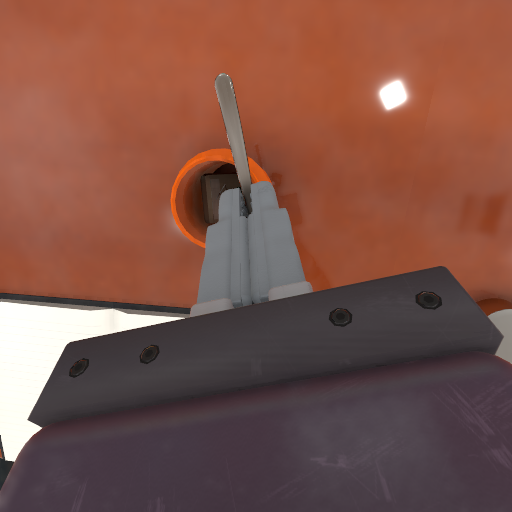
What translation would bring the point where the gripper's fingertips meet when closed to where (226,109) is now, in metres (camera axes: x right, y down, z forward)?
(-0.013, -0.051, -0.002)

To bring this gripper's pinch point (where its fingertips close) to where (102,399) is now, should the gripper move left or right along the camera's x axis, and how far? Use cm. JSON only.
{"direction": "left", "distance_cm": 3.0}

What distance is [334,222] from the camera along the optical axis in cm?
29.6

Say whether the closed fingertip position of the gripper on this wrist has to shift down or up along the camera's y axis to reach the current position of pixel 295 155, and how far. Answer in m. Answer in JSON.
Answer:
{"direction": "up", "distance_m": 0.073}

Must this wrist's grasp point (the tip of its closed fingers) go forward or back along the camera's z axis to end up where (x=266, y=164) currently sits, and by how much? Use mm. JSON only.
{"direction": "forward", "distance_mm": 134}

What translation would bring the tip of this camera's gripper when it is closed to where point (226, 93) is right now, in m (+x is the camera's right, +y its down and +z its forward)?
(-0.013, -0.059, -0.003)

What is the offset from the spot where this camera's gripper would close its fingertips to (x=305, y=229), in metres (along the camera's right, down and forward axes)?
(0.053, -0.003, 0.148)

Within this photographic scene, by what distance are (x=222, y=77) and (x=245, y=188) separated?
56 mm

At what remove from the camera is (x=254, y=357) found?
5.9 cm

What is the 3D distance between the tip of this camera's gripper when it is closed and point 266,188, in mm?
20

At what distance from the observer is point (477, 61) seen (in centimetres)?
25.3

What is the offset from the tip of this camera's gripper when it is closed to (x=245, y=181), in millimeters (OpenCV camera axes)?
(-3, -14, -2)

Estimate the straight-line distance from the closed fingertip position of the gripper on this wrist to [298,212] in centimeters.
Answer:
15.2

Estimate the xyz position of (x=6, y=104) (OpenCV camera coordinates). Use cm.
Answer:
(-24.7, -15.0, 28.8)

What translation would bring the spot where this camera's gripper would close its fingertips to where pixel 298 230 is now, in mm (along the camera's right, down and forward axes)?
(46, -2, 148)

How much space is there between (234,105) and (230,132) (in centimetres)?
1.4

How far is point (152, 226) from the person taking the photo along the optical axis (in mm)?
309

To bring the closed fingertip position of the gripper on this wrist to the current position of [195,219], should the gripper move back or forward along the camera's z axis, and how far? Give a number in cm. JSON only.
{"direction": "forward", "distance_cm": 9.0}

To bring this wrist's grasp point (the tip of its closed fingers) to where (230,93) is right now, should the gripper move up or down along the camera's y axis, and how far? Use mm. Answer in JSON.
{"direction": "up", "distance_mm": 59}
